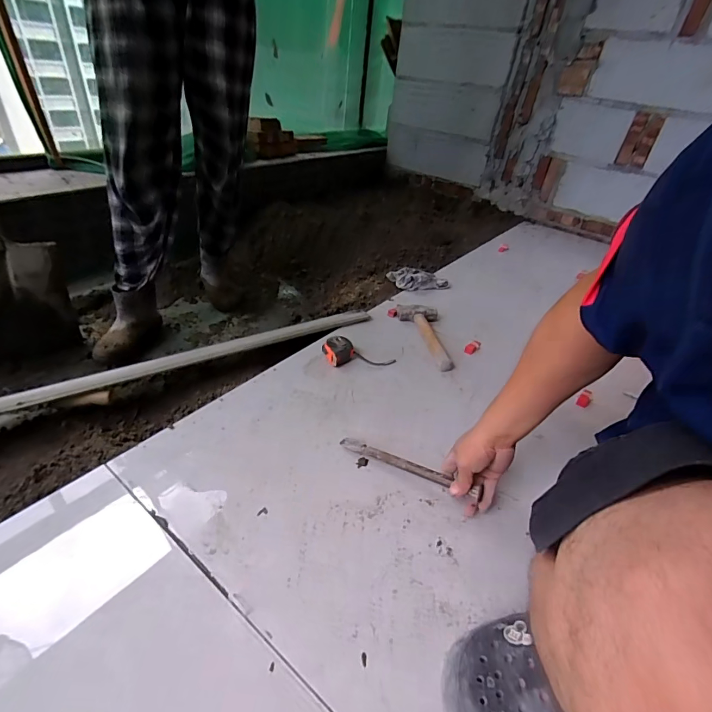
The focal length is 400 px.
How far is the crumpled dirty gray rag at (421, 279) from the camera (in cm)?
124.3
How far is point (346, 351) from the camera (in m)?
0.88
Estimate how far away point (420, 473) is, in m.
0.65
